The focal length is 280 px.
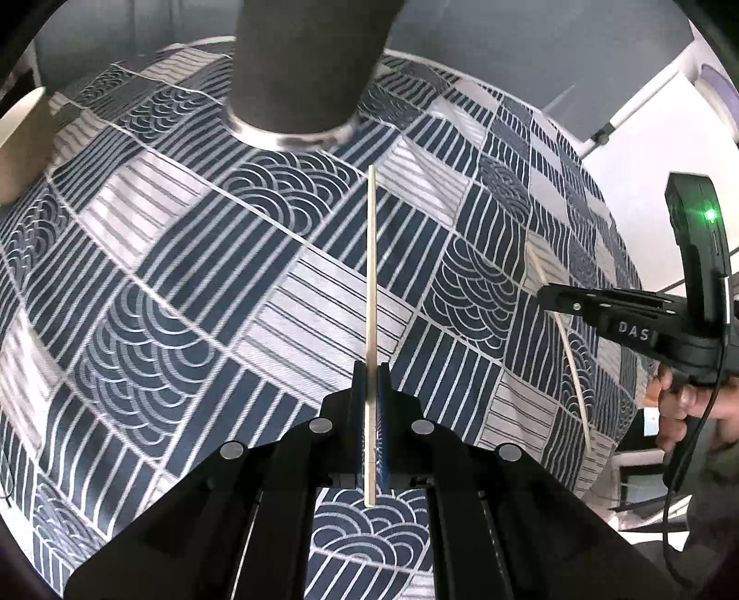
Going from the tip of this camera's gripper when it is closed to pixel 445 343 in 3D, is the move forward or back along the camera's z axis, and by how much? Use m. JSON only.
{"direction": "forward", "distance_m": 0.038}

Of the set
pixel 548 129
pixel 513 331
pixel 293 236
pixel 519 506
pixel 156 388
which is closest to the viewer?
pixel 519 506

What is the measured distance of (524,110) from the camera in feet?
1.30

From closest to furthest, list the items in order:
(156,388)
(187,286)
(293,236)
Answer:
(156,388) → (187,286) → (293,236)

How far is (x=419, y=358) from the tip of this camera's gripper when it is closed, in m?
0.04

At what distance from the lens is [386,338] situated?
0.512 ft

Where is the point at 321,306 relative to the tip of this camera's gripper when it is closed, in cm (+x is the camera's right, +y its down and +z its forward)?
(-2.5, -3.2, 1.9)

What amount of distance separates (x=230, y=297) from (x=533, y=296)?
0.23 m

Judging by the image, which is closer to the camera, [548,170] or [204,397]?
[204,397]

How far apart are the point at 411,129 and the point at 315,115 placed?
4.41 inches

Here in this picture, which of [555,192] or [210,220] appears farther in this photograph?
[555,192]

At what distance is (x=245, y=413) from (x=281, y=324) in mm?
48

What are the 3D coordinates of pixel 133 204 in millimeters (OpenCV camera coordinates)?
(-148, -61, 125)

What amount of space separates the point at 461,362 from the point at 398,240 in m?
0.09

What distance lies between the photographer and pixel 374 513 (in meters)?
0.12

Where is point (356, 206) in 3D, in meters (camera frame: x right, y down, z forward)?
(-0.008, -0.062, 0.179)

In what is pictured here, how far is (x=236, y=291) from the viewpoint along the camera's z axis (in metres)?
0.14

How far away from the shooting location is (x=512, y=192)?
0.26 meters

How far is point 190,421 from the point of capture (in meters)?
0.11

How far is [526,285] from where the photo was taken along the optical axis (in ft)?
0.71

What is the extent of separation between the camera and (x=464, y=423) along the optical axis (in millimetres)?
155

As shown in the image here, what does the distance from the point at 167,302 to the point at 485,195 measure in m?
0.26

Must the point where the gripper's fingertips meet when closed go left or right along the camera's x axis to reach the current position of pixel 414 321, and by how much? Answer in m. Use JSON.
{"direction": "right", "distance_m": 0.027}

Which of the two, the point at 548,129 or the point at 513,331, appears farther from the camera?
the point at 548,129

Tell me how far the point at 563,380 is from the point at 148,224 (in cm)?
32.9

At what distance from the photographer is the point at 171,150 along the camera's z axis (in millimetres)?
144

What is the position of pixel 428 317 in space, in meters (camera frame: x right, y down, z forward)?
(0.036, 0.010, 0.170)
